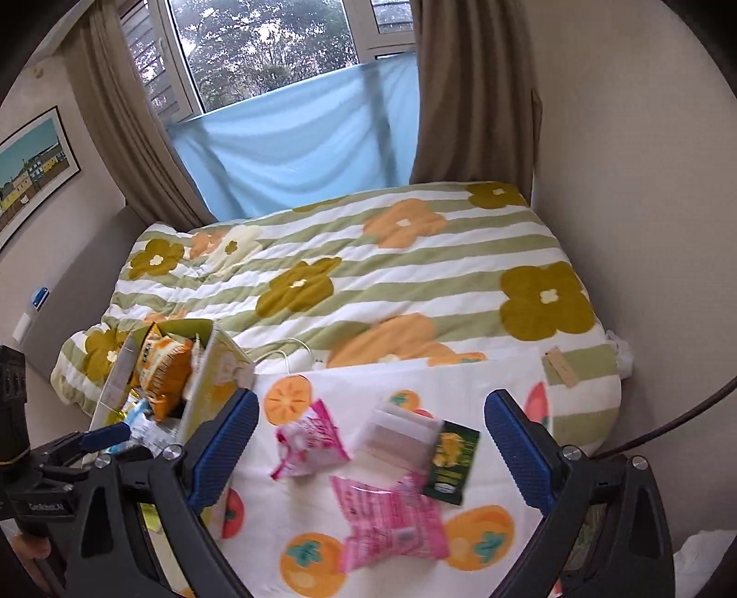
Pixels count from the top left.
| depth reading for the surface at (465, 374) (inches) | 15 |
| Euclidean the surface at (164, 456)–the surface at (152, 171) (inches) | 66 |
| dist the surface at (418, 551) to the surface at (544, 181) (inches) | 51 |
| closer to camera (the surface at (273, 420) vs the surface at (337, 299)) | surface at (273, 420) |
| measured depth of the surface at (152, 171) (inches) | 41 |
| distance to the surface at (544, 181) minus distance to the surface at (418, 551) (inches) | 29 |
| the surface at (337, 299) to the surface at (465, 374) dist (inches) | 19 |
